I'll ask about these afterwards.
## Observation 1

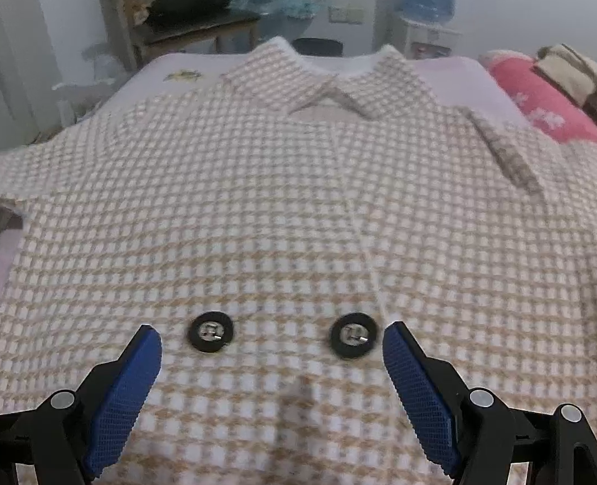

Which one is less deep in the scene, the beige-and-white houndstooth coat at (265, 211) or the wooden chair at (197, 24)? The beige-and-white houndstooth coat
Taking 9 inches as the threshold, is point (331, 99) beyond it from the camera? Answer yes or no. Yes
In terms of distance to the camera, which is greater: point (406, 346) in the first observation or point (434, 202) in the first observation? Point (434, 202) in the first observation
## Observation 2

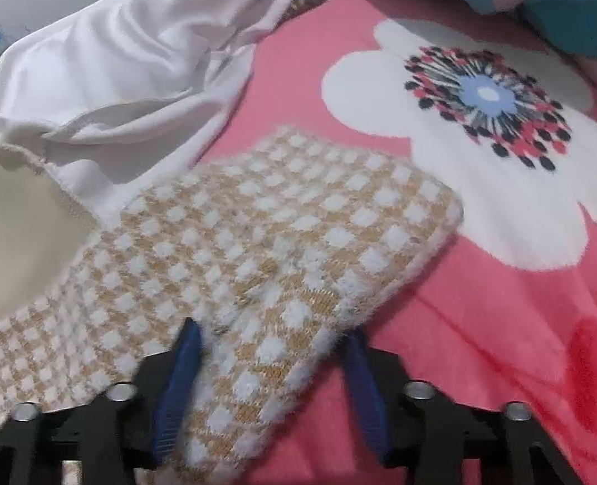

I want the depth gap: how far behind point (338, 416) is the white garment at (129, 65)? ~3.0 inches
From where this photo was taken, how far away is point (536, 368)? ~4.1 inches
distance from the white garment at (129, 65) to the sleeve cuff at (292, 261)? ~7.2 inches
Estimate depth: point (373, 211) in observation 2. ~4.9 inches
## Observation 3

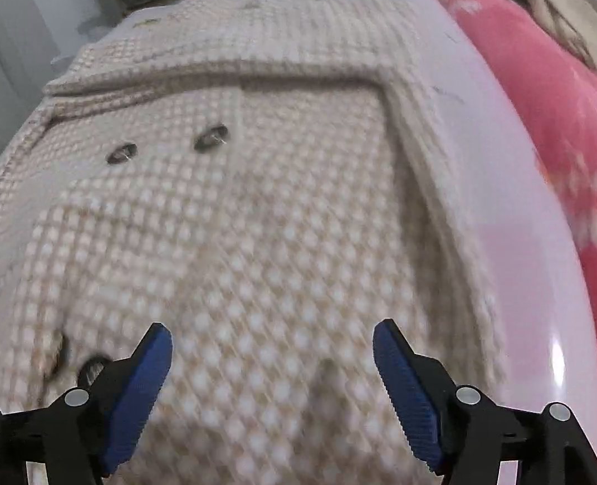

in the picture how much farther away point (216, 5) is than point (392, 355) ~11.5 inches
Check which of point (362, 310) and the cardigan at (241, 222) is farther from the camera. The cardigan at (241, 222)
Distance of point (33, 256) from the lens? ~5.9 inches
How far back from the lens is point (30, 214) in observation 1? ~8.9 inches
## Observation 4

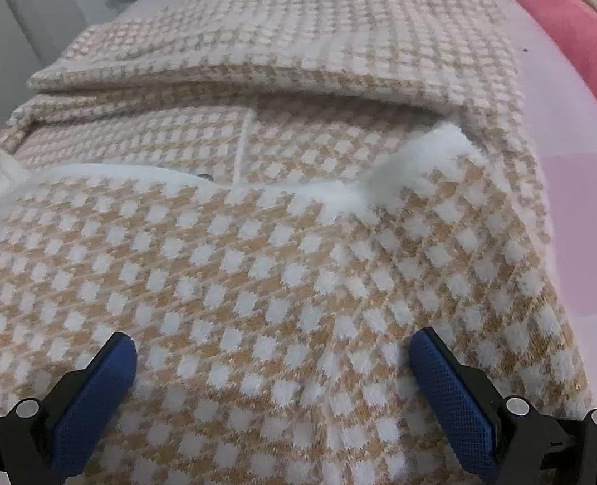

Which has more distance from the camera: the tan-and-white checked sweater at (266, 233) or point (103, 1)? Point (103, 1)
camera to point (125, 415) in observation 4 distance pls ~3.7 inches
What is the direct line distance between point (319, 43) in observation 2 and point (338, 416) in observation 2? ~11.1 inches
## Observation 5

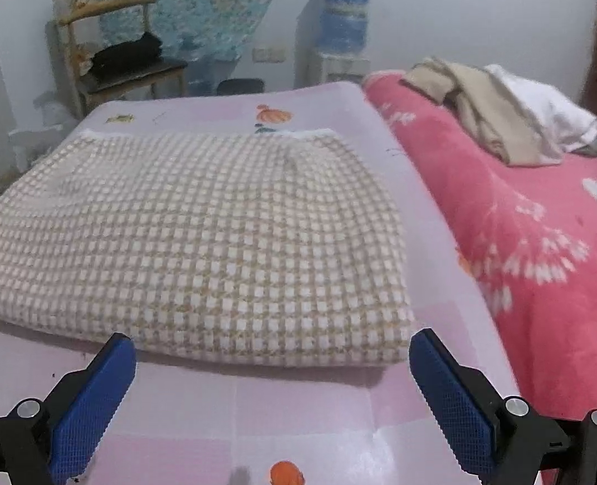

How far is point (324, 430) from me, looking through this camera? ~8.1 inches
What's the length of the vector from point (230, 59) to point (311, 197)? ~63.7 inches
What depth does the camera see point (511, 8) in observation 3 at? ~12.8 inches
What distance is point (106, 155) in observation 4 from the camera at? ~7.5 inches
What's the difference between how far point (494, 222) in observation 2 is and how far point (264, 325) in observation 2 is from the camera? ~1.4 inches
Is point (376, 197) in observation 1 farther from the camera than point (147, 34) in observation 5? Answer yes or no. No
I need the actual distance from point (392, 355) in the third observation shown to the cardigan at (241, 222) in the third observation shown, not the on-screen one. ~4.8 inches
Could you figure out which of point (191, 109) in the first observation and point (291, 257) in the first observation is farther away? Point (191, 109) in the first observation
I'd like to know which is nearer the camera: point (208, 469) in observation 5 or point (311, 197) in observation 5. Point (208, 469) in observation 5
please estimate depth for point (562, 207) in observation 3 ~7.5 inches
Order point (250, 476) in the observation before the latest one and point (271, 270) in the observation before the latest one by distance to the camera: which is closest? Point (250, 476) in the observation before the latest one
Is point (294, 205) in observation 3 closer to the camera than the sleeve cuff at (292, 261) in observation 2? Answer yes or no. No
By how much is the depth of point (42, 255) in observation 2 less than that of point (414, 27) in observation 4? 1.7 inches
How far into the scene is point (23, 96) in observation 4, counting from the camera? ~38.9 inches
